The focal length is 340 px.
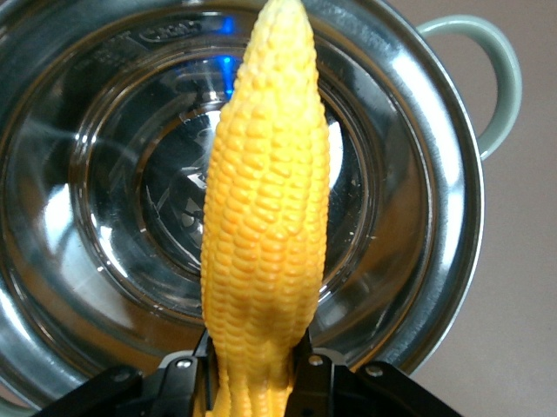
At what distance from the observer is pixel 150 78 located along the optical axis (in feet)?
0.611

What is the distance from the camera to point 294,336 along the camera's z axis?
0.120m

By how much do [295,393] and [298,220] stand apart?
4.9cm

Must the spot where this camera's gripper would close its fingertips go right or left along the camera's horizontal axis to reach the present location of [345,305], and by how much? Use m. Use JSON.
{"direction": "right", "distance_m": 0.052}

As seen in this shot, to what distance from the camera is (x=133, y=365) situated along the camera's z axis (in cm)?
19.0

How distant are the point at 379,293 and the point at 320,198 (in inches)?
4.57

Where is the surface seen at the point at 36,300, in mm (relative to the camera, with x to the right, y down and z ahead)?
(-124, 46, 170)

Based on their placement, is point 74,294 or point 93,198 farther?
point 93,198

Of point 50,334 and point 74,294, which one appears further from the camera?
point 74,294

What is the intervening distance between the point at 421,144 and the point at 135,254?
0.636 ft

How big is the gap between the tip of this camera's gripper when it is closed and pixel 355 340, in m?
0.064

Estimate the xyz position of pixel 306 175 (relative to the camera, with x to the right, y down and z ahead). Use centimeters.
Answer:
(0.8, -1.0, 10.2)

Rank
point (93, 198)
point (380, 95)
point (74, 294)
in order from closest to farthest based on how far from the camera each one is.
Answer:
point (380, 95)
point (74, 294)
point (93, 198)

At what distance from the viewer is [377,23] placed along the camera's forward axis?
0.129 m

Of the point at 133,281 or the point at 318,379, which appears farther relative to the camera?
the point at 133,281

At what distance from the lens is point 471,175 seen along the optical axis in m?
0.150

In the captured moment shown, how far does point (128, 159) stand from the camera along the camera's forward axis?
0.217 m

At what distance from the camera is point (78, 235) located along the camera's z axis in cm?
20.6

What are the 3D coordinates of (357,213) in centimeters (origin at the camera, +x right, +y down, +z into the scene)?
(5.4, 0.2, 23.8)

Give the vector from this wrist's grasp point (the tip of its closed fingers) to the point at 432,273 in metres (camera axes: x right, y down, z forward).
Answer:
(0.087, -0.028, 0.006)

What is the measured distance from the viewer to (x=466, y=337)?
34.7 centimetres

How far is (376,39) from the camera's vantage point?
0.134 meters

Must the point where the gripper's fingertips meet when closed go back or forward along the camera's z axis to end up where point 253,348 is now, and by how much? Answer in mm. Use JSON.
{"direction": "back", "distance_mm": 45}

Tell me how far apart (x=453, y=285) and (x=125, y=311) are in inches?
7.63

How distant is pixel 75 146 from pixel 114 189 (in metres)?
0.039

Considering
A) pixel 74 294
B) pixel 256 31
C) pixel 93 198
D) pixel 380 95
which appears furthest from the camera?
pixel 93 198

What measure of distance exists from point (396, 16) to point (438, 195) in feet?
0.265
